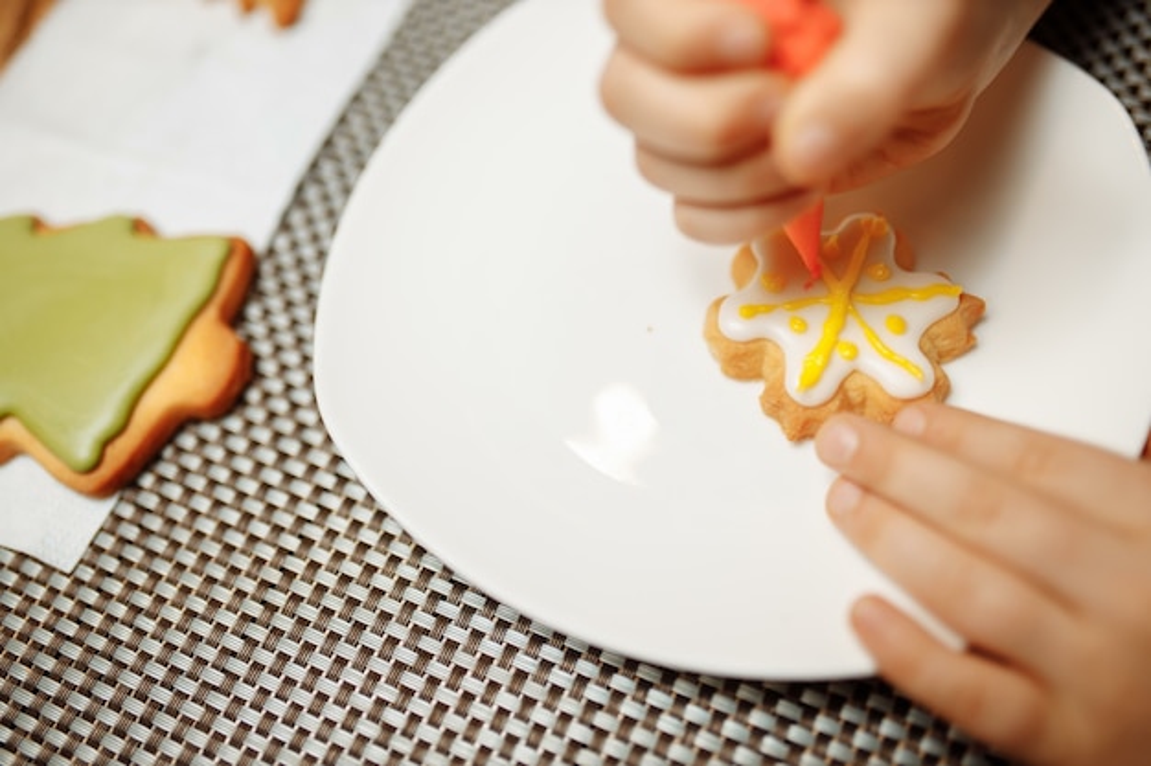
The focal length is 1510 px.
Prompt: For a two-finger grasp, how wide is the piping bag tip at <808, 236>?
Response: About 0.8 cm

Prompt: The baked cookie at <841, 326>: how long?
Response: About 6.2 cm

Prompt: For the log: distance between the baked cookie at <841, 326> and the piping bag tip at <808, 236>?
Response: About 2.3 cm

